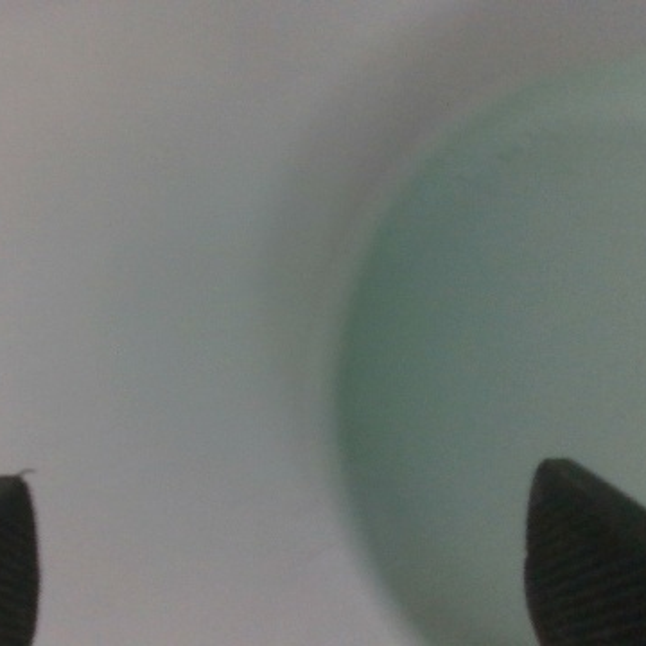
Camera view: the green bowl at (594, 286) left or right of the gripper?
Right.
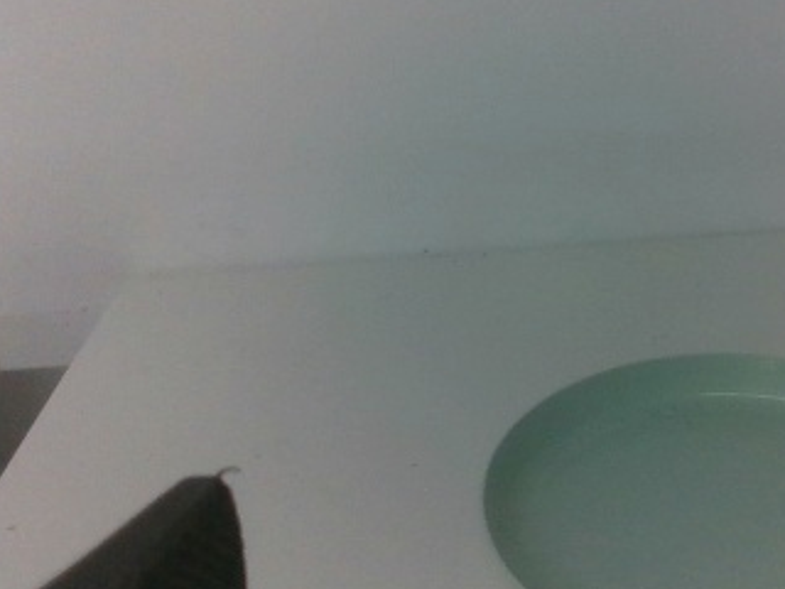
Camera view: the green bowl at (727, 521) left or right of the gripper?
Right.
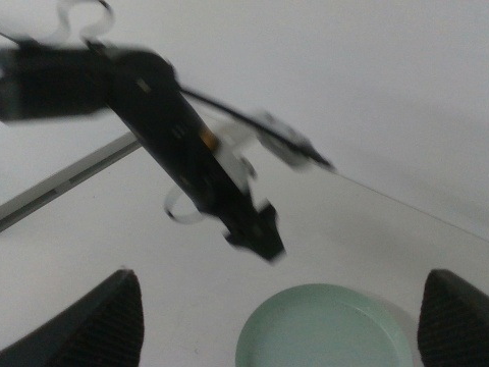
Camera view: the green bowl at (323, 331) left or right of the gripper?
Right.
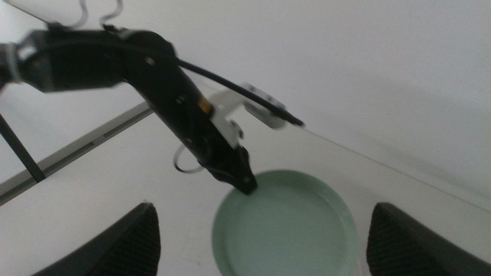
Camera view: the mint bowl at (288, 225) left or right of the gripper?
Right.
